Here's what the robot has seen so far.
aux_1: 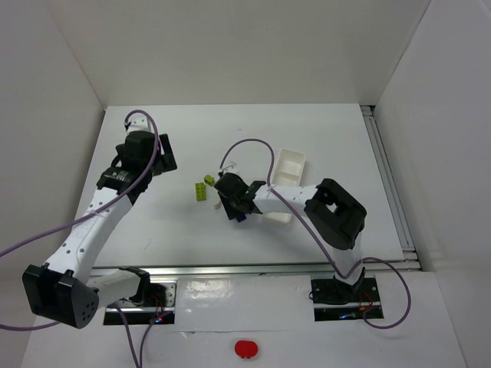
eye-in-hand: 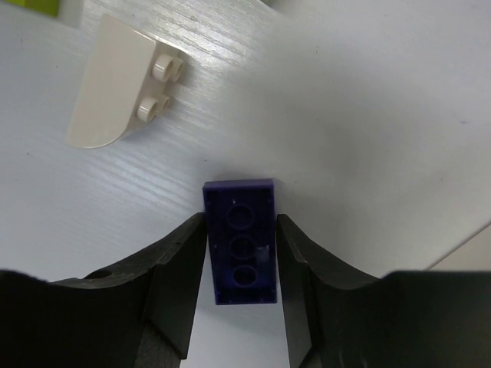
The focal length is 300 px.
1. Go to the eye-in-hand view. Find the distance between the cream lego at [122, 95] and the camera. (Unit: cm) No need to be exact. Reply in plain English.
The distance between the camera and the cream lego at [122, 95] comes out to 10 centimetres.
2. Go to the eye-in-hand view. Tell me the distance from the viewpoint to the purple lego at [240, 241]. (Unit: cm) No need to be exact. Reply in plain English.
The purple lego at [240, 241] has a depth from the camera of 14 centimetres.
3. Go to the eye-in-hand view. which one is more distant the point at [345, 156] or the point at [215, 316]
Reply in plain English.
Of the pair the point at [345, 156] and the point at [215, 316], the one farther out is the point at [215, 316].
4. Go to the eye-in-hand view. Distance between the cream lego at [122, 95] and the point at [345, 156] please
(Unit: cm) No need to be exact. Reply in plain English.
From the cream lego at [122, 95] to the point at [345, 156] it is 10 centimetres.
